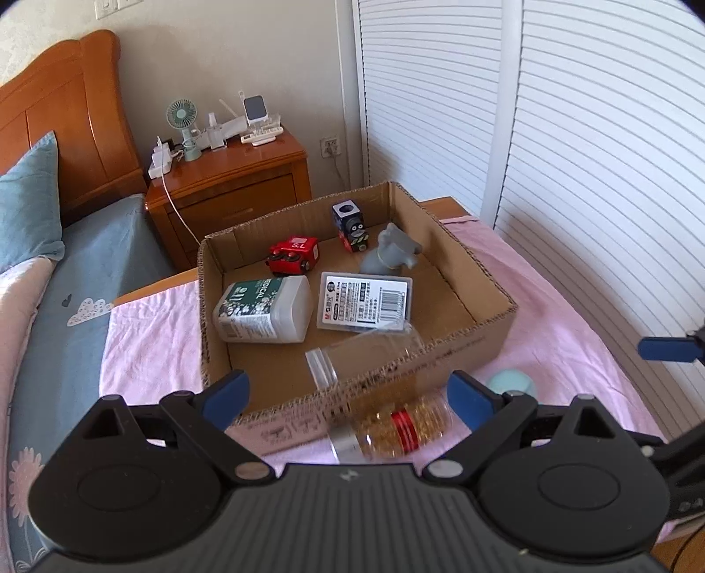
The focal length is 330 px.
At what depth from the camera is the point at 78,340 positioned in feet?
1.498

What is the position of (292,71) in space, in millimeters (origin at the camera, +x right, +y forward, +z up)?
(-204, 982, 819)

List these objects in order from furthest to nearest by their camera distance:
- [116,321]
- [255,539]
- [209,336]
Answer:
[116,321]
[209,336]
[255,539]

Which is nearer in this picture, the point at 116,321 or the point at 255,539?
the point at 255,539

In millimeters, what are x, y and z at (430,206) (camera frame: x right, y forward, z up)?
(126, 483, 139)

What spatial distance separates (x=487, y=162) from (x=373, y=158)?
25.88 inches

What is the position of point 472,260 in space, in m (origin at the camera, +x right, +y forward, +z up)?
(0.113, 0.284, 0.033)

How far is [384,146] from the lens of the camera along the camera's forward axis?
3.613 ft

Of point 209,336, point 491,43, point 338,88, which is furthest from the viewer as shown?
point 338,88

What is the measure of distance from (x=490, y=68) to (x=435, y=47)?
201 mm

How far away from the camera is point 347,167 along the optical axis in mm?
1349

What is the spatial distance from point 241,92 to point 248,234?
82.9cm

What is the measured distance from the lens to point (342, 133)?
123.0 centimetres

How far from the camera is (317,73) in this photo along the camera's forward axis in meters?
1.019

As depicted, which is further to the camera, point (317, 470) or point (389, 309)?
point (389, 309)

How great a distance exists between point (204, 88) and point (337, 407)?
3.760 feet

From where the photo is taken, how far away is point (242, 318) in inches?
10.94

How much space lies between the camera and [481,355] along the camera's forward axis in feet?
0.862

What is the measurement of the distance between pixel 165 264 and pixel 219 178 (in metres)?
0.298

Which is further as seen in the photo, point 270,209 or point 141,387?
point 270,209

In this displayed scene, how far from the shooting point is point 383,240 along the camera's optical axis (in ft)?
0.991

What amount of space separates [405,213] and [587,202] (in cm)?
32.3

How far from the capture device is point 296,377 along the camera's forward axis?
287 millimetres
